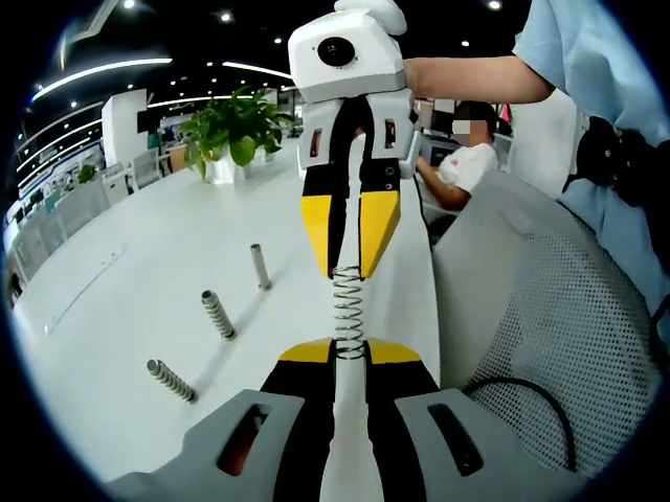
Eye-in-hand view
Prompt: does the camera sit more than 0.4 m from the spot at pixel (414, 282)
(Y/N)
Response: N

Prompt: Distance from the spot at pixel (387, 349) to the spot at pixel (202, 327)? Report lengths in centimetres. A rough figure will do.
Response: 20 cm

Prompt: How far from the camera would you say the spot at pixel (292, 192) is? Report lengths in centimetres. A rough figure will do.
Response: 53 cm

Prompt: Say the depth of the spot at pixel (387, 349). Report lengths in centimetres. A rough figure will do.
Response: 9 cm

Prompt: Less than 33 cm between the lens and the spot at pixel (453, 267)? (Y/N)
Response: Y

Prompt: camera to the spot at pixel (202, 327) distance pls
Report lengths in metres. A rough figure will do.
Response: 0.19 m

